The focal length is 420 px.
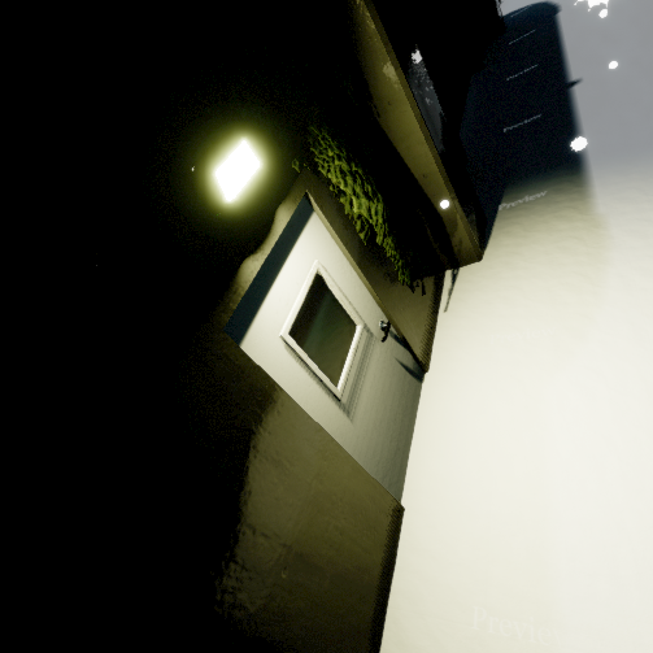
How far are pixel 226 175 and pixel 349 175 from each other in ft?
5.08

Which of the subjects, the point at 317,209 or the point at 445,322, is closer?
the point at 317,209

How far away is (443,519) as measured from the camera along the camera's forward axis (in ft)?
11.1

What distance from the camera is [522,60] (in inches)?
373

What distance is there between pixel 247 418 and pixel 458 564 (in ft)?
6.73

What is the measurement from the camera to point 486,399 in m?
3.94

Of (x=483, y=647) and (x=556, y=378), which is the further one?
(x=556, y=378)

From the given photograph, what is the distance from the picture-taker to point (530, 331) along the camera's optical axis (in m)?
4.18

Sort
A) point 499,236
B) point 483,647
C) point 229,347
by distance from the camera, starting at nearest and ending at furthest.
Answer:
point 229,347 < point 483,647 < point 499,236

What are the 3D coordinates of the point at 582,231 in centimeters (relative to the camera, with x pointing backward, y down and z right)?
(-474, -109, 295)

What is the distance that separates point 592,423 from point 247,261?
2925 millimetres

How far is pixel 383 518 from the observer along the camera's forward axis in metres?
3.33

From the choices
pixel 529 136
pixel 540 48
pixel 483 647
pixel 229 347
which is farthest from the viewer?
pixel 540 48

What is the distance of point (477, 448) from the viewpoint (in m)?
3.64

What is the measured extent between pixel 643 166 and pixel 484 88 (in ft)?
19.1

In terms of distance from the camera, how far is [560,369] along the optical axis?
3.72 m

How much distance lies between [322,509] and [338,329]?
1382mm

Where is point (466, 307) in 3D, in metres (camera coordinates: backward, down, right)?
(-4.94, -0.23, 1.68)

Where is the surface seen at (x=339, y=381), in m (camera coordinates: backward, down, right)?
(-3.30, 0.44, 0.10)

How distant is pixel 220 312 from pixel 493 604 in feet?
8.81

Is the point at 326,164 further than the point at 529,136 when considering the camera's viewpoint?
No

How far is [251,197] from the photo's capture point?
276 centimetres

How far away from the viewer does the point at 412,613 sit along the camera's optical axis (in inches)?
119
